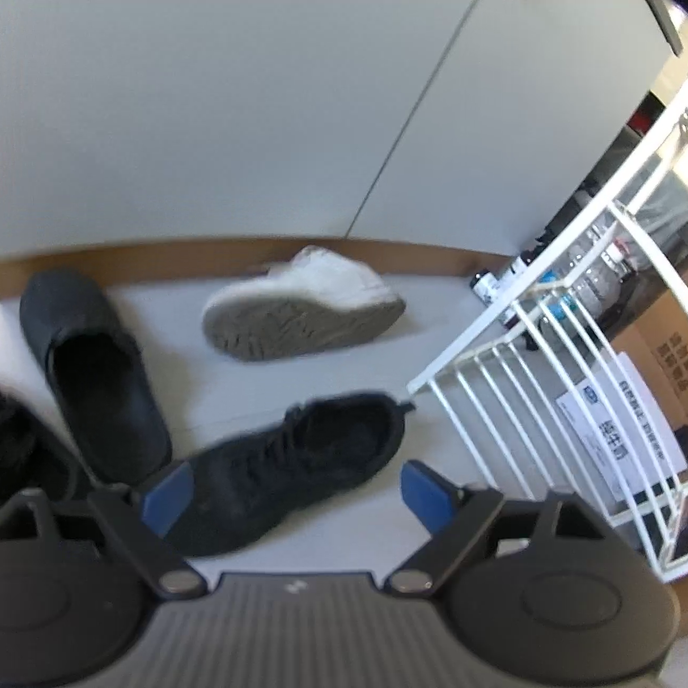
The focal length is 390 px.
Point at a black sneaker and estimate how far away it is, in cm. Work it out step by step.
Pixel: (329, 445)
Edge pixels: (267, 429), (306, 506)
Apparent size = √((306 - 267)² + (506 - 429)²) = 86 px
Real size ≈ 8.3 cm
Depth = focal length · real size / apparent size = 390 · 8.3 / 86 = 37.6 cm
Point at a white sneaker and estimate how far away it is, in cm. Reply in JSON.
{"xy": [320, 302], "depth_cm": 47.0}
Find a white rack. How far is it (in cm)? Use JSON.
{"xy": [521, 438], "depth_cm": 59.1}
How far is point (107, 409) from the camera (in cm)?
37.8
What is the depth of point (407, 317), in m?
0.66
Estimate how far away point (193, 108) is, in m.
0.31
